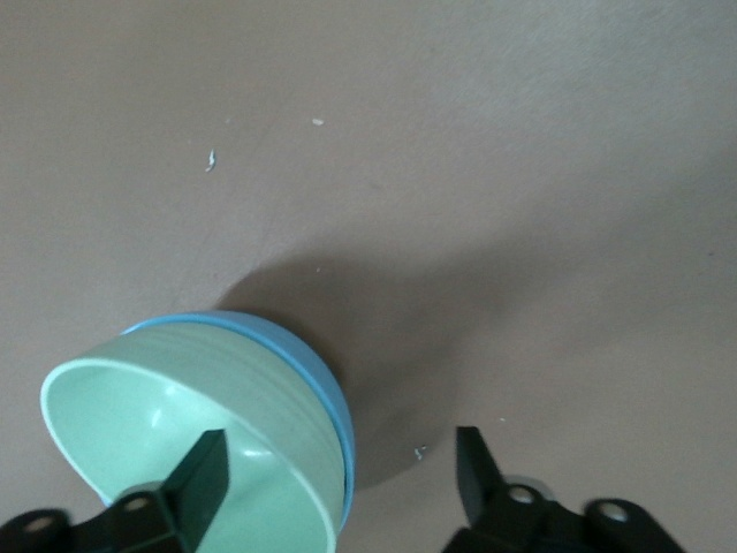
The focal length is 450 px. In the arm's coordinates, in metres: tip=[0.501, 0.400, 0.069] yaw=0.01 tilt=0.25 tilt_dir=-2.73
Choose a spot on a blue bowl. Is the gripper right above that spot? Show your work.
Blue bowl: pixel (317, 373)
Spot straight below the gripper: (342, 440)
Error right in the picture ≈ -0.015 m
Error up in the picture ≈ 0.017 m
Picture right, in the arm's axes = (cos(yaw), sin(yaw)) = (cos(0.01), sin(0.01)) = (1.000, 0.010)
Picture up, in the arm's axes = (-sin(yaw), cos(yaw)) = (-0.010, 1.000)
Move = error right · picture right + error up · picture up = -0.015 · (1.000, 0.010) + 0.017 · (-0.010, 1.000) = (-0.015, 0.017) m
New position = tip + move = (0.501, 0.400) + (-0.015, 0.017) = (0.486, 0.417) m
Distance to move = √((-0.015)² + 0.017²) = 0.023 m
Lined up (within 0.02 m)? 0.023 ≥ 0.02, so no
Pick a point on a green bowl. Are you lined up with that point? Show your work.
Green bowl: pixel (174, 427)
Spot straight below the gripper: (342, 440)
Error right in the picture ≈ -0.097 m
Error up in the picture ≈ -0.026 m (measured in the arm's xy plane; from this camera angle, the point appears above the landing spot)
Picture right, in the arm's axes = (cos(yaw), sin(yaw)) = (cos(0.01), sin(0.01)) = (1.000, 0.010)
Picture up, in the arm's axes = (-sin(yaw), cos(yaw)) = (-0.010, 1.000)
Move = error right · picture right + error up · picture up = -0.097 · (1.000, 0.010) + (-0.026) · (-0.010, 1.000) = (-0.097, -0.027) m
New position = tip + move = (0.501, 0.400) + (-0.097, -0.027) = (0.404, 0.373) m
Distance to move = √((-0.097)² + (-0.027)²) = 0.101 m
Lined up (within 0.02 m)? 0.101 ≥ 0.02, so no
